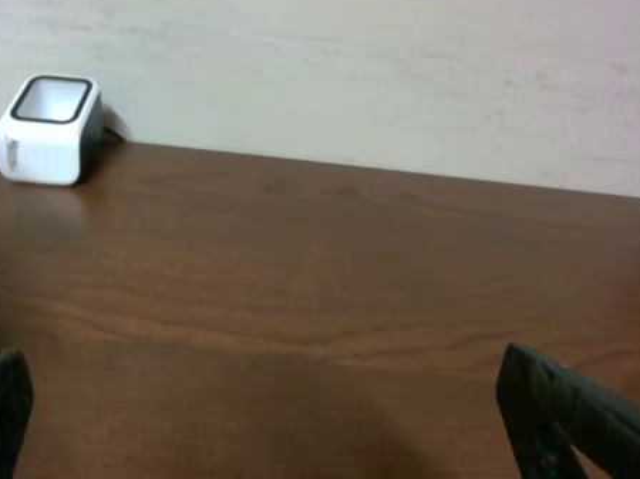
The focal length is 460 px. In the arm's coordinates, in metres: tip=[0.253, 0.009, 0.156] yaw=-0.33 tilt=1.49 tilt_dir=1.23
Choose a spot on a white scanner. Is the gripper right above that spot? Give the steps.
White scanner: at (47, 127)
Where the gripper would land: below the picture
Error right in the picture ~ -0.208 m
Error up in the picture ~ 0.380 m
Picture right, in the arm's axes = (cos(yaw), sin(yaw)) = (cos(-0.33), sin(-0.33)) = (0.946, -0.324)
Picture up, in the arm's axes = (-sin(yaw), cos(yaw)) = (0.324, 0.946)
Move = error right * picture right + error up * picture up = -0.208 * (0.946, -0.324) + 0.380 * (0.324, 0.946) = (-0.074, 0.427) m
Goal = tip + move = (0.253, 0.009) + (-0.074, 0.427) = (0.179, 0.436) m
Length of the move = sqrt((-0.074)**2 + 0.427**2) = 0.433 m
Lined up (within 0.02 m)? 0.433 >= 0.02, so no
